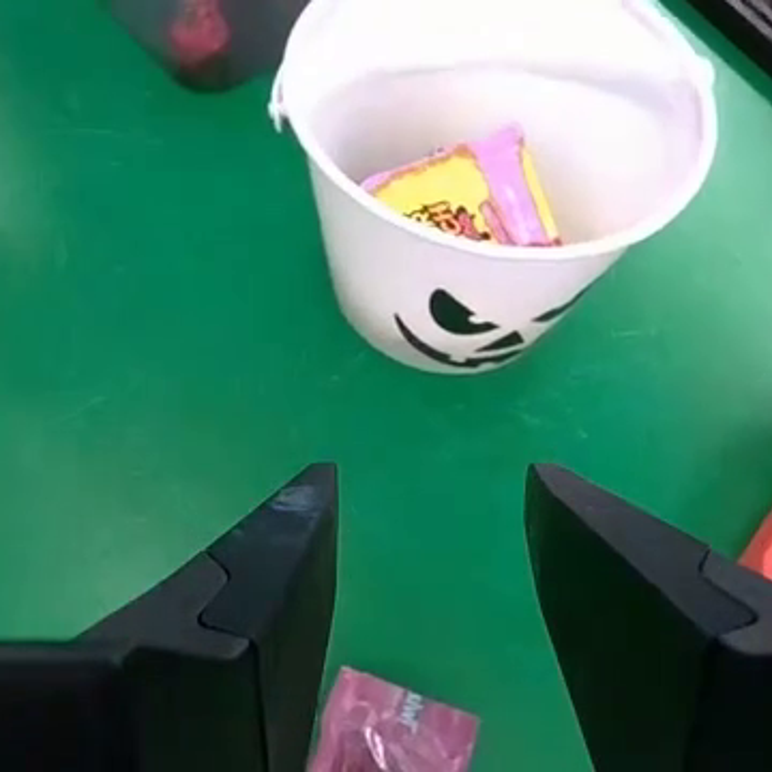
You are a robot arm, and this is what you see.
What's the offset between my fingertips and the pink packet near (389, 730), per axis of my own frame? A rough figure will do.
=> Left 9 mm, then down 149 mm, then forward 93 mm
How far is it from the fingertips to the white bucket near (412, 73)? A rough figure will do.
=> 240 mm
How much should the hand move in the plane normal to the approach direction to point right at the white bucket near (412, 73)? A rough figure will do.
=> Right 1 mm, then up 74 mm
